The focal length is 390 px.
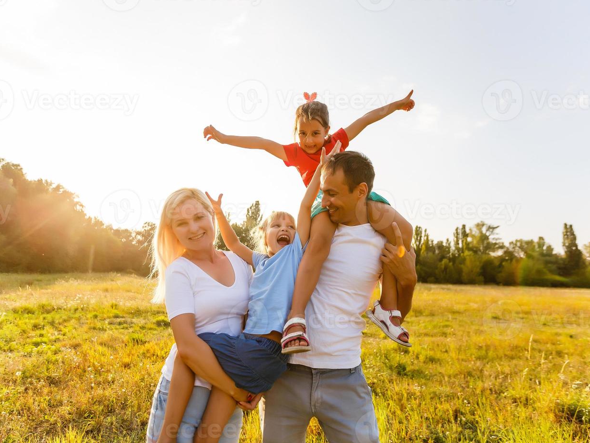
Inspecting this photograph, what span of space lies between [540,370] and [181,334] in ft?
28.2

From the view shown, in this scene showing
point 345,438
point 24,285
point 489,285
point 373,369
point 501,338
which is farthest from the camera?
point 489,285

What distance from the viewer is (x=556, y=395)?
5924mm

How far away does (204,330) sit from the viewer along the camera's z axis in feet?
8.40

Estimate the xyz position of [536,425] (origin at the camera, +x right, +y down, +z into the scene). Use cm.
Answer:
(290, 246, 474)

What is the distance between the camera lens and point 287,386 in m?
2.50

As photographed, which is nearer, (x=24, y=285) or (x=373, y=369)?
(x=373, y=369)

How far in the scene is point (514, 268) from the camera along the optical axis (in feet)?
115

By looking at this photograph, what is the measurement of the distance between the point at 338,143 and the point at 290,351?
1.72 m

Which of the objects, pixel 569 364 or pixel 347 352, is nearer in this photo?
pixel 347 352

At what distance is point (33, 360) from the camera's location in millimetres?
6710

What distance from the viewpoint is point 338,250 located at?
8.78 feet

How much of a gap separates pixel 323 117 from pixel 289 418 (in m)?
3.08

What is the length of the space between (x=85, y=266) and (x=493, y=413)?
31.7 meters

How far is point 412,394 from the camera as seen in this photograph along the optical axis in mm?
6190

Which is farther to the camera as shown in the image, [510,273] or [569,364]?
[510,273]

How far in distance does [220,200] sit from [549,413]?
5.35m

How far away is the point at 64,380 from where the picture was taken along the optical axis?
241 inches

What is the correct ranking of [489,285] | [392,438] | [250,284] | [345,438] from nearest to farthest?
[345,438], [250,284], [392,438], [489,285]

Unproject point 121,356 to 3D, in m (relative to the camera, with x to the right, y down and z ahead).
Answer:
(-3.34, 2.60, 7.29)

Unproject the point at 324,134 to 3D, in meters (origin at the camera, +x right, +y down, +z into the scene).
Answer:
(0.33, -0.97, 4.34)

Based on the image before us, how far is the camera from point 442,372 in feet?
25.6

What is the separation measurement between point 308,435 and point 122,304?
384 inches
